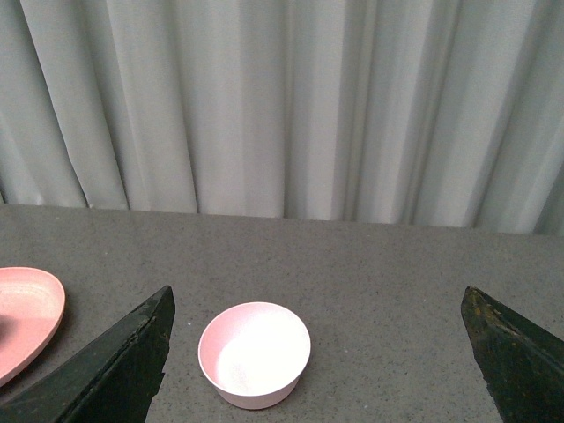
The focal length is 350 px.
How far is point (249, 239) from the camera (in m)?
0.631
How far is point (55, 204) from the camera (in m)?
0.720
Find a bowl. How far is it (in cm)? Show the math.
Position in the image: (253, 354)
Opposite edges: (218, 315), (293, 389)
Apparent span = √((293 - 218)² + (389 - 315)²) = 105 px
Real span ≈ 12.3 cm
Distance = focal length × real span / apparent span = 350 × 12.3 / 105 = 41.0 cm
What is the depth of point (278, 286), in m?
0.529
